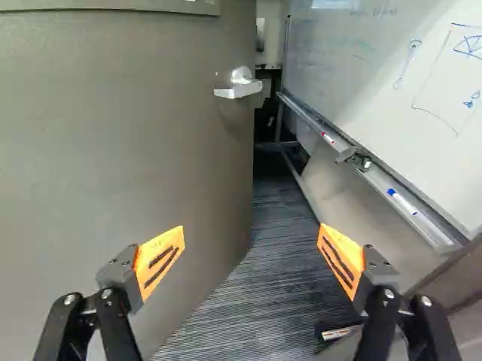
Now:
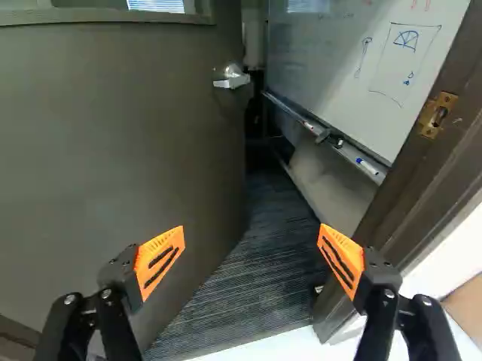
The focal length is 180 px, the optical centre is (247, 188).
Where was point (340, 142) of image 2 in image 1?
[367, 164]
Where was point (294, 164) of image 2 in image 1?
[307, 175]
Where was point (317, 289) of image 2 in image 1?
[325, 334]
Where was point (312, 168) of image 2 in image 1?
[327, 182]
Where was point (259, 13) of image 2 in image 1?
[281, 7]
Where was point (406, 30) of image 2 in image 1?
[474, 34]
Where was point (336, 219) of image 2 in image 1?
hidden
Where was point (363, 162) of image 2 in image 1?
[397, 195]
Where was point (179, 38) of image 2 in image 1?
[166, 32]
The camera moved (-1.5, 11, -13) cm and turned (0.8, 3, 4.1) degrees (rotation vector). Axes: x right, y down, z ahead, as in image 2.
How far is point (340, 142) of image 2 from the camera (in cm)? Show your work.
Same point in image 1: (367, 164)
Lens distortion: small
Without the rotation = (367, 164) rotated by (-0.8, -3, -4.1) degrees = (352, 159)
Shift in y = 159 - 142 = 17 px
Pixels from centre = 159 - 188 = -29 px
Depth = (focal length * move down - pixels from centre * move ahead) / shift = (180 * 11 - (-29) * (-13)) / 17 = (1980 - 377) / 17 = 1603 / 17 = 94.3 cm
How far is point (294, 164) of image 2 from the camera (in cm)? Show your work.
Same point in image 1: (307, 175)
Lens distortion: small
Without the rotation = (307, 175) rotated by (-0.8, -3, -4.1) degrees = (296, 174)
Shift in y = 174 - 164 = 10 px
Pixels from centre = 174 - 188 = -14 px
Depth = (focal length * move down - pixels from centre * move ahead) / shift = (180 * 11 - (-14) * (-13)) / 10 = (1980 - 182) / 10 = 1798 / 10 = 179.8 cm
